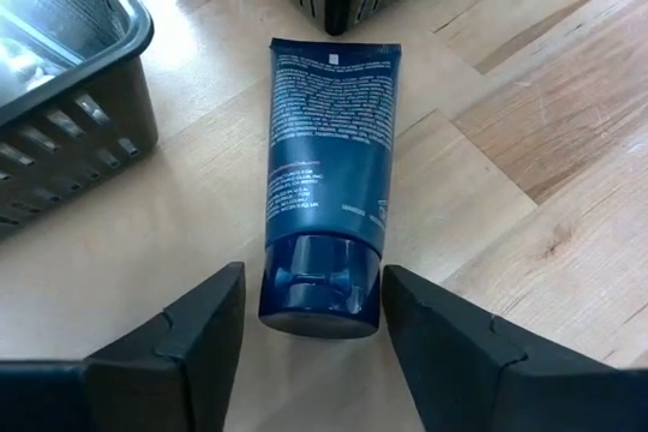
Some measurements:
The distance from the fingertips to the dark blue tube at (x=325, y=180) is 3.2 cm.
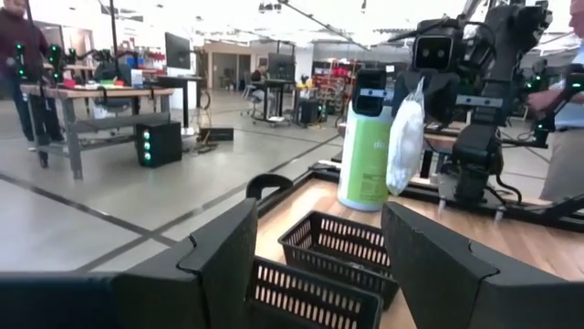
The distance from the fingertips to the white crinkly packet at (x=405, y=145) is 20.3 cm.
